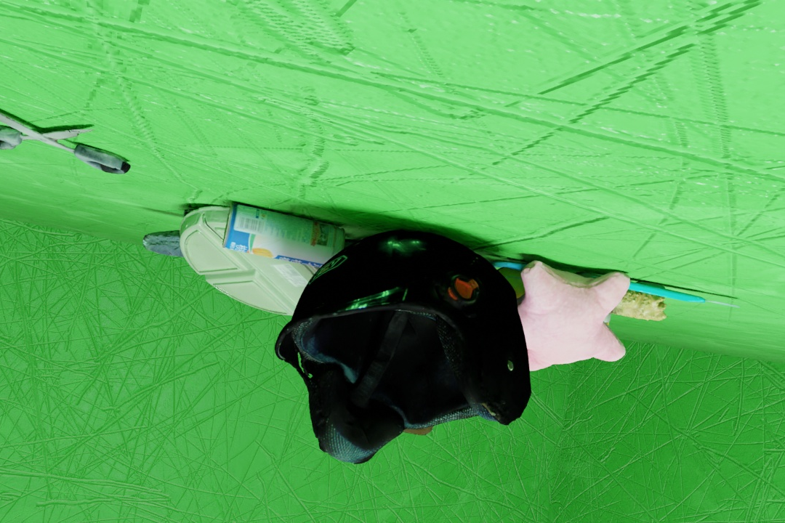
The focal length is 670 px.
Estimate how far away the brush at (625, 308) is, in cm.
82.8
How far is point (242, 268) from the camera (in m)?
0.877
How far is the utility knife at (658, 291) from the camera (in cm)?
77.7
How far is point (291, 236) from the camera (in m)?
0.744
